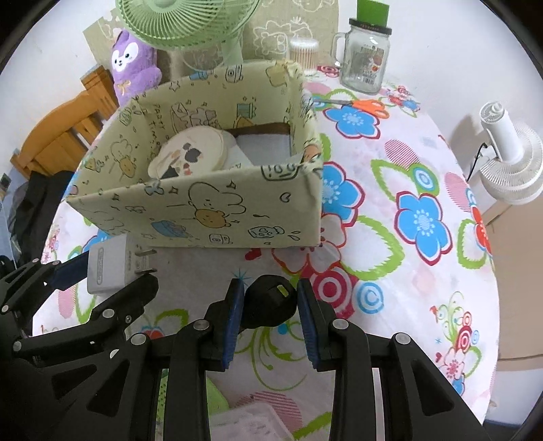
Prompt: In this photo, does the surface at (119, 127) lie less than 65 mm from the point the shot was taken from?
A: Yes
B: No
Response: B

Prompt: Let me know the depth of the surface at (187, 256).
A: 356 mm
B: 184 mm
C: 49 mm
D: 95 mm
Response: B

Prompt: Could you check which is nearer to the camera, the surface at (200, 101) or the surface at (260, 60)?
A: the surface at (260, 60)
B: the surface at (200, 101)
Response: B

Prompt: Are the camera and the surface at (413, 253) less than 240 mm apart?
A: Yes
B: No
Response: A

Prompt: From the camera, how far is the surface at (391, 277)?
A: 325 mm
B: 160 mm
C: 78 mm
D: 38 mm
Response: B

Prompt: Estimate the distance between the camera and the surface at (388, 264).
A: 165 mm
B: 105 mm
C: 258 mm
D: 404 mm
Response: A

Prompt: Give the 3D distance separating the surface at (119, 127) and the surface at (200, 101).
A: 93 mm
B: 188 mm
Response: A

